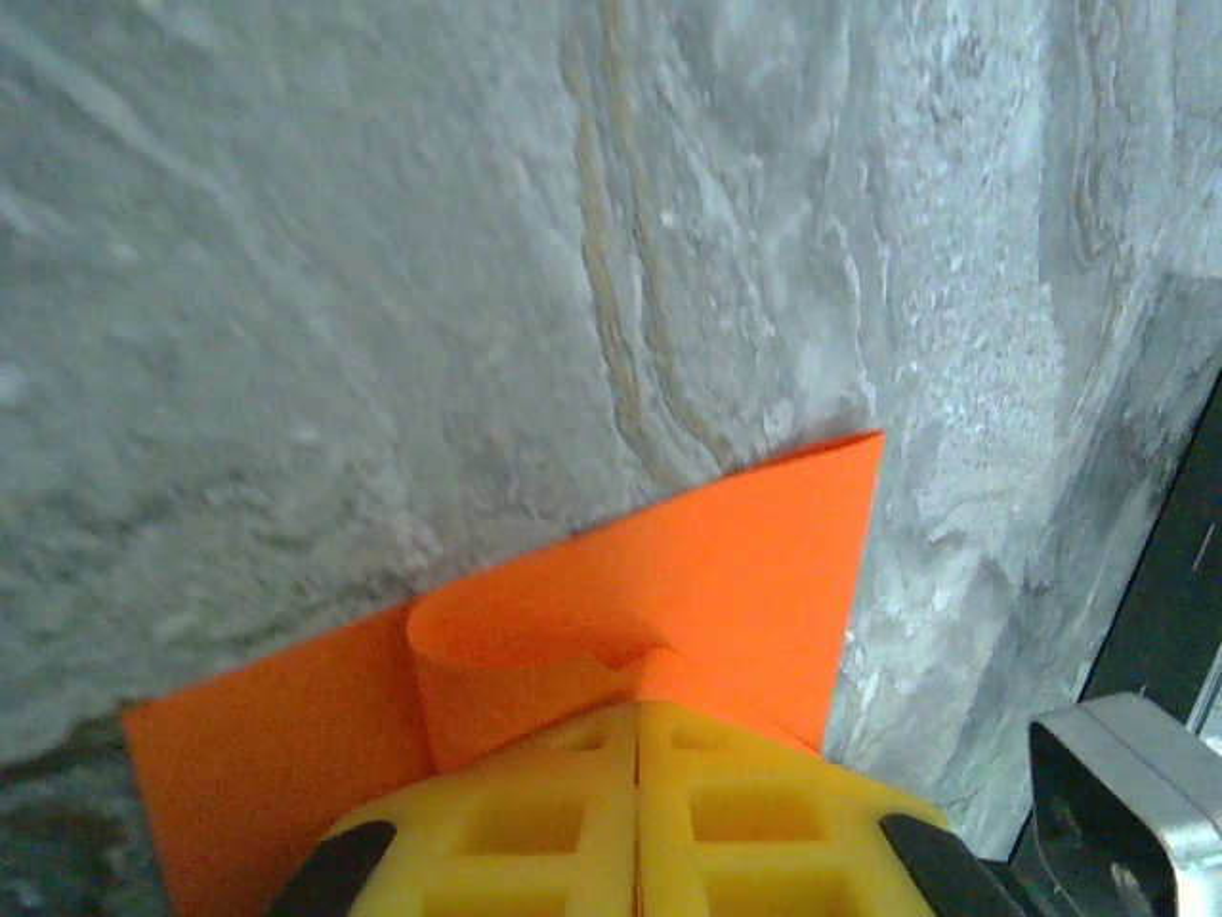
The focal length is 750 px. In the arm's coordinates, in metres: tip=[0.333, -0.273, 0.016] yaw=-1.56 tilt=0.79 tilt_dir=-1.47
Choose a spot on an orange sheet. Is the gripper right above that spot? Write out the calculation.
Orange sheet: at (707, 602)
Where the gripper would land: (623, 736)
Error right in the image ~ 0.013 m
Error up in the image ~ 0.015 m
Image right, in the arm's axes = (cos(yaw), sin(yaw)) = (cos(-1.56), sin(-1.56)) = (0.011, -1.000)
Image up, in the arm's axes = (-sin(yaw), cos(yaw)) = (1.000, 0.011)
Move = error right * image right + error up * image up = 0.013 * (0.011, -1.000) + 0.015 * (1.000, 0.011) = (0.015, -0.013) m
Goal = tip + move = (0.333, -0.273) + (0.015, -0.013) = (0.348, -0.286) m
Distance to move = sqrt(0.015**2 + (-0.013)**2) = 0.01985 m
Lined up (within 0.02 m)? 0.01985 < 0.02, so yes
